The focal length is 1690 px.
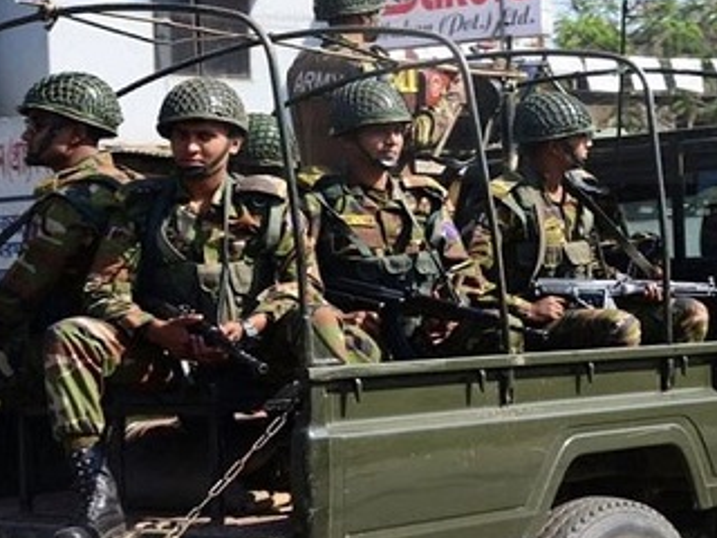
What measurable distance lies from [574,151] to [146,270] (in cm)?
163

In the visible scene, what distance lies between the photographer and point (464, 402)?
439cm

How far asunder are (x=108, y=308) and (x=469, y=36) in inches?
571

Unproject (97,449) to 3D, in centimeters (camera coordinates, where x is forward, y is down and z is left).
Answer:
(434, 46, 66)

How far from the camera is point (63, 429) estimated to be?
4.29 meters

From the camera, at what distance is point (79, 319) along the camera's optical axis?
444 cm

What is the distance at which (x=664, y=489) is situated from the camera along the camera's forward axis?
521 cm

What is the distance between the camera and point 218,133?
187 inches

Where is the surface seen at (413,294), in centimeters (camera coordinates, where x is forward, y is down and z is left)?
(500, 8, -16)

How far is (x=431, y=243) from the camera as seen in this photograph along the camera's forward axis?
5163mm

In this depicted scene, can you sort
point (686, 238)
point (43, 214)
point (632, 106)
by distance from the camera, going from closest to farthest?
point (43, 214) < point (686, 238) < point (632, 106)

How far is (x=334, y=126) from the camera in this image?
519 cm

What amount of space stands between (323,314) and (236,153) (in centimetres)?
92

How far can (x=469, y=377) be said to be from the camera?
4399 mm

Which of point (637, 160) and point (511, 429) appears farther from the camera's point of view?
point (637, 160)

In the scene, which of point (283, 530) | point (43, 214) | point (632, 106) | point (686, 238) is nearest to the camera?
point (283, 530)

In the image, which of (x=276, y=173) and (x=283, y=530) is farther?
(x=276, y=173)

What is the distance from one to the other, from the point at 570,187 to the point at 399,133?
2.83 feet

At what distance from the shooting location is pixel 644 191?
6519 millimetres

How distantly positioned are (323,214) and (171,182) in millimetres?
502

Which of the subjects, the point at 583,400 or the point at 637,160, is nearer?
the point at 583,400

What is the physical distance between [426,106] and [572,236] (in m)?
1.67

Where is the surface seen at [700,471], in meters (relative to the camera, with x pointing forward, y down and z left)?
(5.03, 0.61, -1.02)
